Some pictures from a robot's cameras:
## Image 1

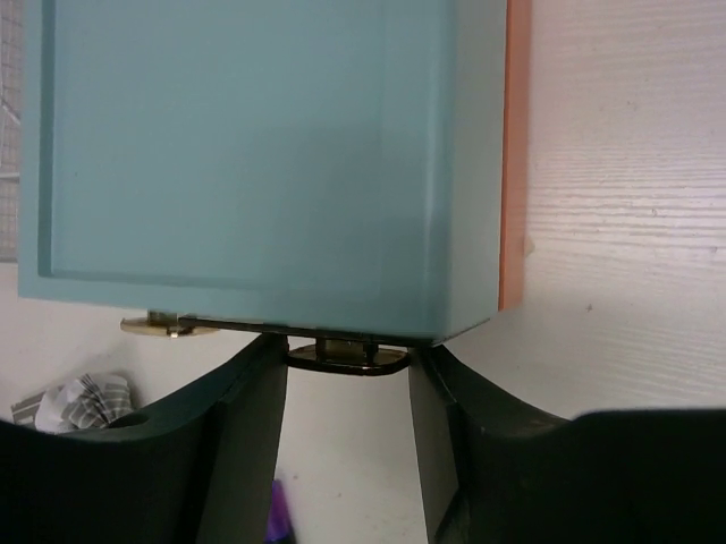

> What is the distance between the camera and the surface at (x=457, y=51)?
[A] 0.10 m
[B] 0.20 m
A
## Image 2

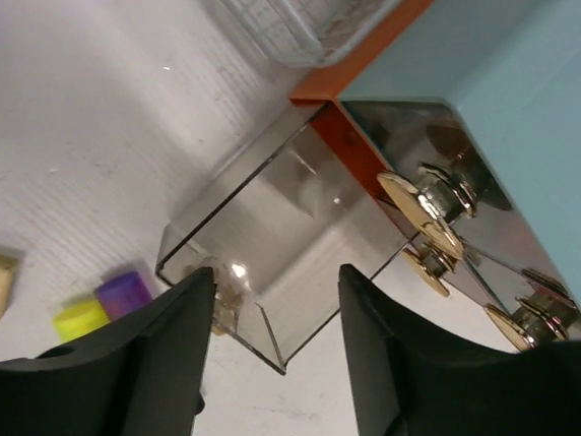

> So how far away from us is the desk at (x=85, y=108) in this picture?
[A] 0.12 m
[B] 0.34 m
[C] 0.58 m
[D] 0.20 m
D
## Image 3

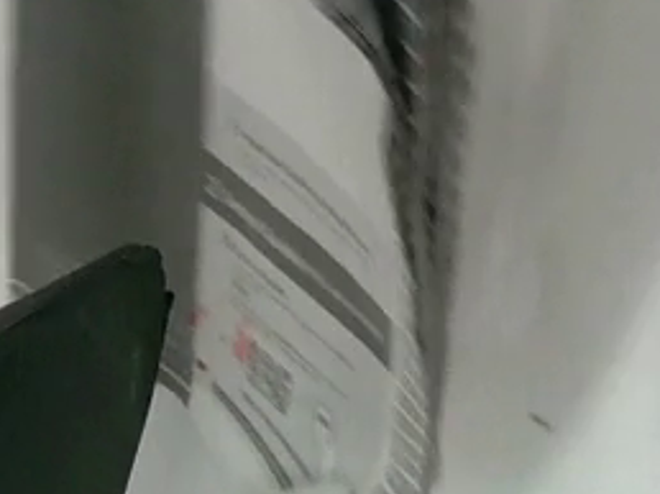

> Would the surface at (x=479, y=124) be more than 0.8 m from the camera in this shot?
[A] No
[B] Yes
A
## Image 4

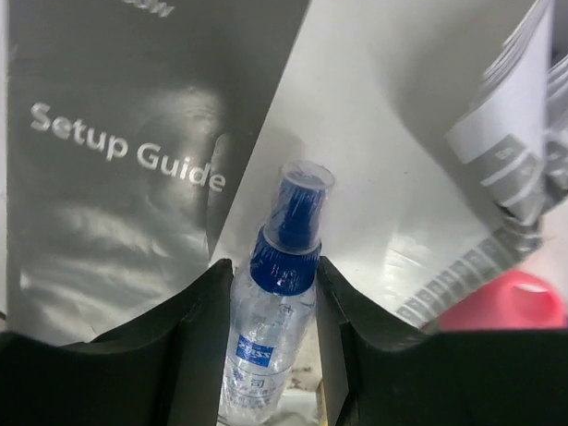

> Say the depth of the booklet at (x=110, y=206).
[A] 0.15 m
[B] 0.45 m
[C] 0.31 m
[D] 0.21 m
A
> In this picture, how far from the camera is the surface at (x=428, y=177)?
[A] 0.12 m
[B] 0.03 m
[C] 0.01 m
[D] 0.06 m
A
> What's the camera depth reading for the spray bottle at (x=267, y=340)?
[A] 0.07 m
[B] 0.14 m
B
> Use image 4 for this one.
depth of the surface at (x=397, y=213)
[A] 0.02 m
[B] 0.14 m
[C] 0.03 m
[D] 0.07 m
B
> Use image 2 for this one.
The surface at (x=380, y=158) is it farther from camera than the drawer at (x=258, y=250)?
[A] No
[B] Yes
A
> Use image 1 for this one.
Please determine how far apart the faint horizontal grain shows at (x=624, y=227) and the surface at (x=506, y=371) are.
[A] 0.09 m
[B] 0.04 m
A
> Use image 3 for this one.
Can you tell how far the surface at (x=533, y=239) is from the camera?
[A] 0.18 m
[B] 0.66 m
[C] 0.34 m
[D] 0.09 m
C
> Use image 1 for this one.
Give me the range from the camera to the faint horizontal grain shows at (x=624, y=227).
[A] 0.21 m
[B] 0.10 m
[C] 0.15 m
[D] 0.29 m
A
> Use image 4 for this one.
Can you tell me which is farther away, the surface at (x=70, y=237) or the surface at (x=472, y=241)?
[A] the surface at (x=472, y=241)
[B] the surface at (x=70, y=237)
B
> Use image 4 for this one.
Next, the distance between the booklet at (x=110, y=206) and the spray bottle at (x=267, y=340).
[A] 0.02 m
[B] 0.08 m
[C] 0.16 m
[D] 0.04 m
B
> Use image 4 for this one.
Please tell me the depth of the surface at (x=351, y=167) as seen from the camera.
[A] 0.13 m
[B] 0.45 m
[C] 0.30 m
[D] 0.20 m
A
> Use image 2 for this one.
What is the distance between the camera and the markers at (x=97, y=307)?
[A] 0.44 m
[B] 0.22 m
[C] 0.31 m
B
